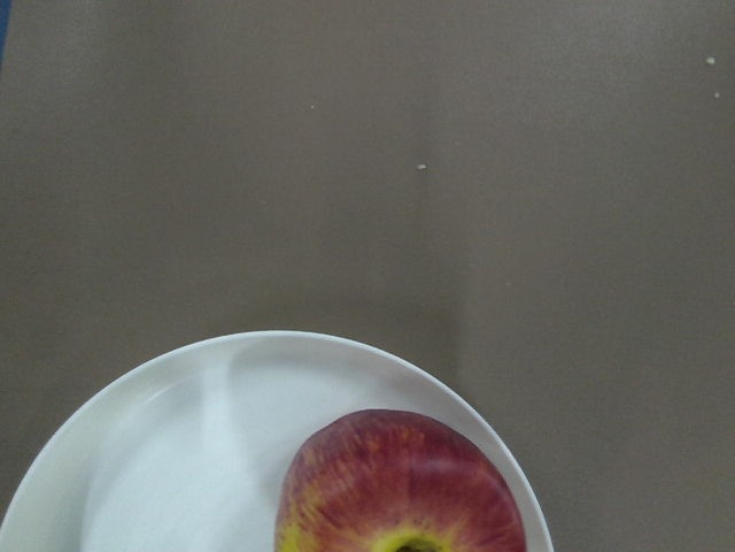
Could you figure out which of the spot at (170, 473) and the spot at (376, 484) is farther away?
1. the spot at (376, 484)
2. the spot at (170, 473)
2
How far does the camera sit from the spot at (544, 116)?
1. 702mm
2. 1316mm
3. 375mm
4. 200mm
4
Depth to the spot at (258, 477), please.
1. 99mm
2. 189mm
2
